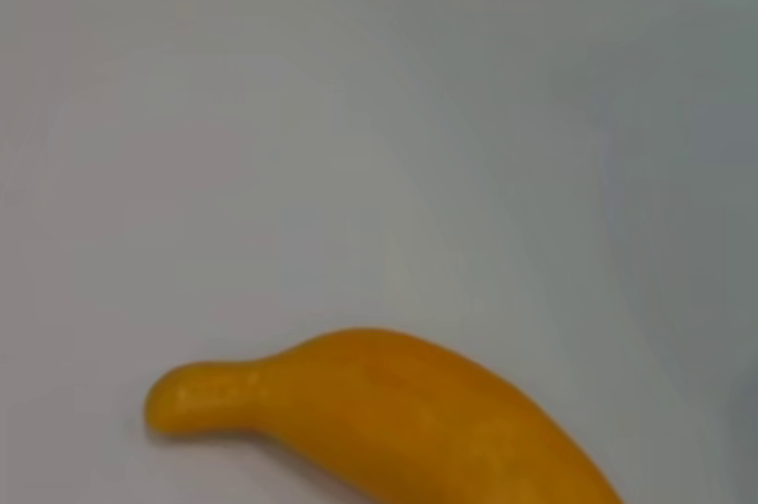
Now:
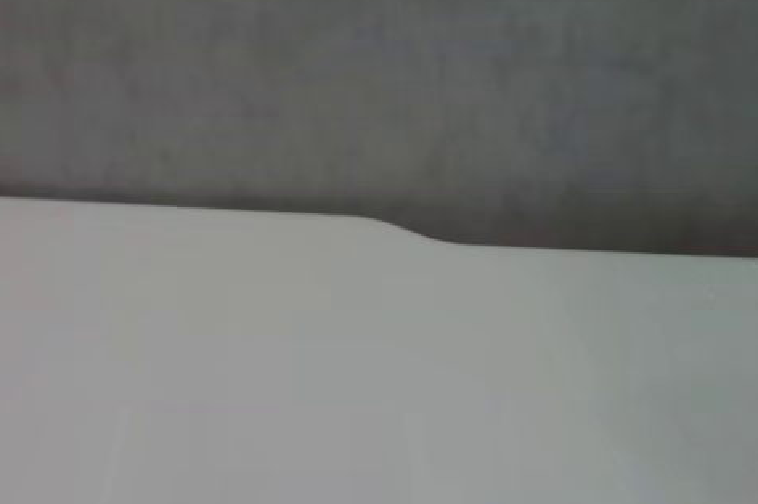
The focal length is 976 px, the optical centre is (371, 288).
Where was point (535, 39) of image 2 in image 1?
out of view
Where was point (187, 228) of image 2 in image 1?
out of view
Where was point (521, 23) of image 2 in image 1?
out of view
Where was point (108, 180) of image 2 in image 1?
out of view
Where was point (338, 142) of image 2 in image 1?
out of view
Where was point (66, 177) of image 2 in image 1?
out of view
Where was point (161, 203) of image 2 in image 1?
out of view
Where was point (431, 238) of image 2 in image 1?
out of view
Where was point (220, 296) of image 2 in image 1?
out of view
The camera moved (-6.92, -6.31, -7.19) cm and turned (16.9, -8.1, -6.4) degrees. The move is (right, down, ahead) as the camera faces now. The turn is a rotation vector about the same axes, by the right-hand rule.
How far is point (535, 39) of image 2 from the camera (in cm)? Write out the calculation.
Same point in image 1: out of view, so can't triangulate
Estimated depth ≈ 50.4 cm
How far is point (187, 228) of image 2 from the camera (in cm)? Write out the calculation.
Same point in image 1: out of view, so can't triangulate
Estimated depth ≈ 55.4 cm
